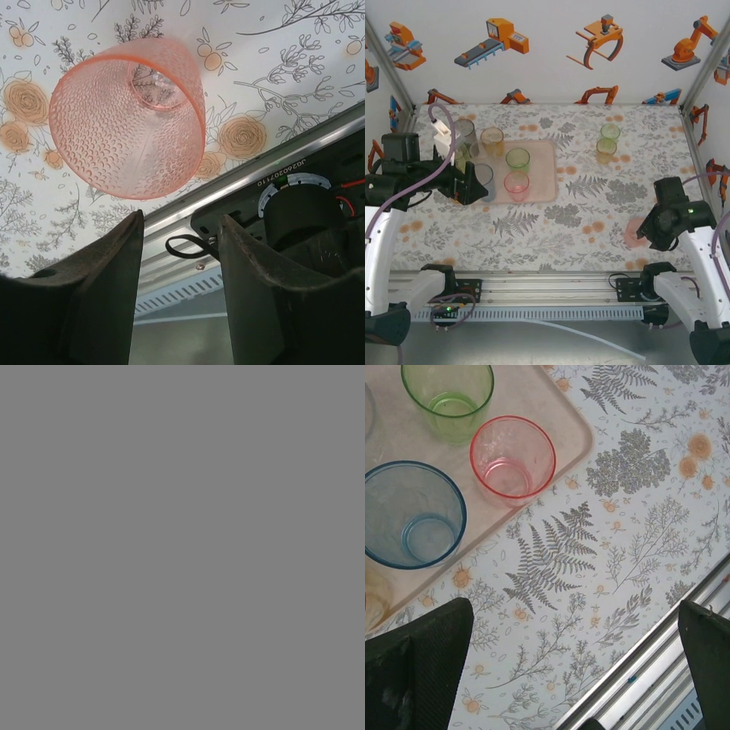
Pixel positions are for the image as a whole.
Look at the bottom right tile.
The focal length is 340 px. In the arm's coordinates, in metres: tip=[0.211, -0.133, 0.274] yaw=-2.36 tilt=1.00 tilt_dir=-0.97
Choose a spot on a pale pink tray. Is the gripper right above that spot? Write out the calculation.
Pale pink tray: at (562, 431)
Spot straight below the gripper: (517, 601)
Offset right in the image ~ 0.052 m
Offset up in the image ~ 0.222 m
Image right, in the arm's axes = (cos(yaw), sin(yaw)) = (cos(-2.36), sin(-2.36)) = (-0.710, -0.704)
Image up, in the arm's axes = (-sin(yaw), cos(yaw)) = (0.704, -0.710)
Move = offset right * image right + offset up * image up = 0.052 * (-0.710, -0.704) + 0.222 * (0.704, -0.710) = (0.119, -0.194) m
Target = tip + move = (0.211, -0.133) + (0.119, -0.194) = (0.330, -0.327) m
Distance to move = sqrt(0.119**2 + (-0.194)**2) = 0.228 m
Lined up (within 0.02 m)? 0.228 >= 0.02, so no
